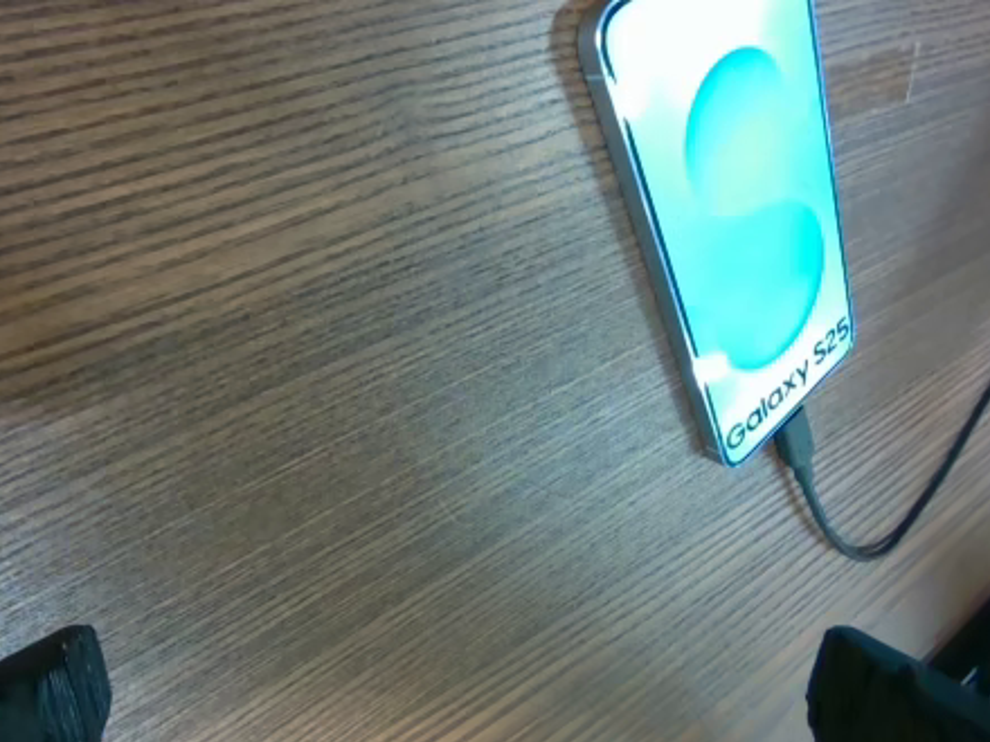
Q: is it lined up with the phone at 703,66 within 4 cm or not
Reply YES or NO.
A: NO
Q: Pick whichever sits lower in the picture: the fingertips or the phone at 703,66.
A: the fingertips
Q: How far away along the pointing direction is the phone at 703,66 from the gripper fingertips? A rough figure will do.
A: 12 cm
